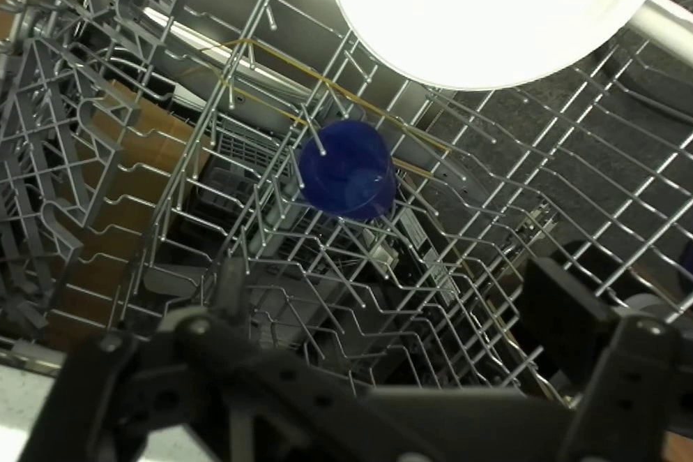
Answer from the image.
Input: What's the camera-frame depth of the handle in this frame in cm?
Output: about 28.4 cm
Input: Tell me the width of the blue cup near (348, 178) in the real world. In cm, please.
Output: about 7.5 cm
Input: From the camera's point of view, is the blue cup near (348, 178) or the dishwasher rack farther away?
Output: the dishwasher rack
